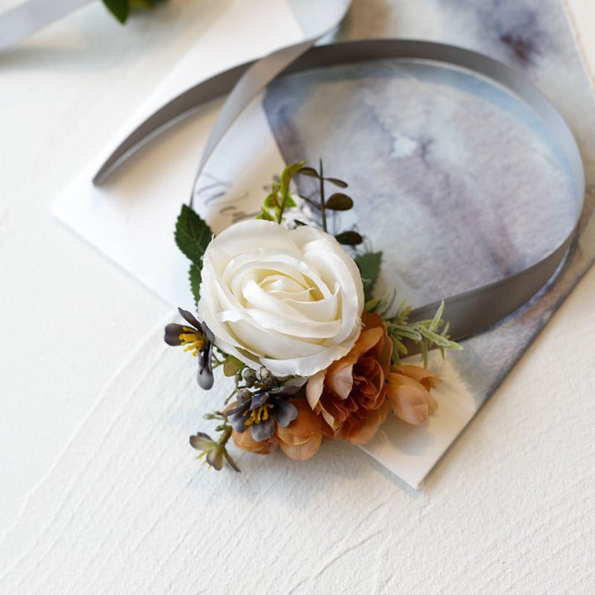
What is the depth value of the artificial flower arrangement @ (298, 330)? The camera is 0.402 m from the artificial flower arrangement @ (298, 330).
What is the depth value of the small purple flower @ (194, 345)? The camera is 0.426 m from the small purple flower @ (194, 345).
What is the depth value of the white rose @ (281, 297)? The camera is 0.406 m from the white rose @ (281, 297).
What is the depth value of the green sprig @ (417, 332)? The camera is 0.442 m from the green sprig @ (417, 332).
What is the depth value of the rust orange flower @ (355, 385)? The camera is 0.422 m from the rust orange flower @ (355, 385).
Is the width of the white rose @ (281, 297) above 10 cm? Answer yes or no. no
